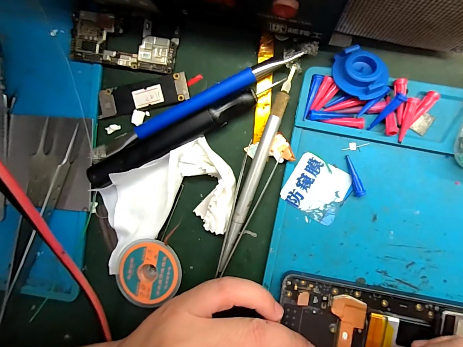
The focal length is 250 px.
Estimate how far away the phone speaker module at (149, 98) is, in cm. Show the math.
Edges: (98, 106), (187, 85)
Physical size across the line of sight ≈ 6.4 cm
Size in the image = √((187 - 98)² + (106 - 85)²) = 91 px
Distance = focal length · physical size / size in the image = 250 · 6.4 / 91 = 17.6 cm
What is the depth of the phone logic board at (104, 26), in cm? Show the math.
Edges: (71, 35), (177, 49)
Physical size across the line of sight ≈ 7.3 cm
Size in the image = √((177 - 71)² + (49 - 35)²) = 107 px
Distance = focal length · physical size / size in the image = 250 · 7.3 / 107 = 17.1 cm
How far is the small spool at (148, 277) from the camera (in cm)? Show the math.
Edges: (148, 239), (148, 308)
Physical size across the line of sight ≈ 4.7 cm
Size in the image = 308 - 239 = 69 px
Distance = focal length · physical size / size in the image = 250 · 4.7 / 69 = 17.0 cm
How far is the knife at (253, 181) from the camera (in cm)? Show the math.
Edges: (294, 63), (219, 272)
Physical size across the line of sight ≈ 14.6 cm
Size in the image = √((294 - 219)² + (272 - 63)²) = 222 px
Distance = focal length · physical size / size in the image = 250 · 14.6 / 222 = 16.4 cm
